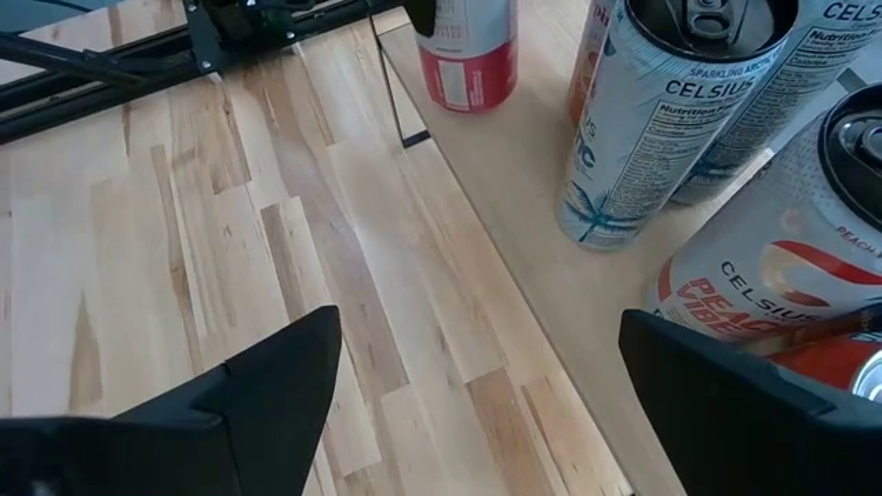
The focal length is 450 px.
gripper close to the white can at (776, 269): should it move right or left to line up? right
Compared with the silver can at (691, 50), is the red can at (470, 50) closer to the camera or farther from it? farther
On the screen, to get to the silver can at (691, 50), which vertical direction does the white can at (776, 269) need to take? up
